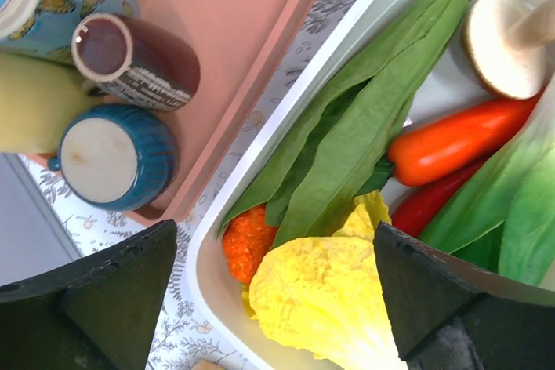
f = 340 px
In which horizontal direction in the image should the gripper be moved to increase its clearance from the blue cup at (115, 160)?
1) left
2) right
2) right
The blue cup at (115, 160) is the target. Which way does the yellow mug at (16, 99) have to move in the image to reach it, right or left?
1) left
2) right
2) right
would the gripper's fingertips end up beyond the blue cup at (115, 160) after going 0.16 m forward?
1) No
2) Yes
2) Yes
In the photo, does the pink tray at (237, 27) sit to the right or to the left of the fingertips?
1) left
2) right
1) left
Is 0.33 m forward too short, in the sense that the gripper's fingertips would stop short of the pink tray at (237, 27)?
1) No
2) Yes
1) No
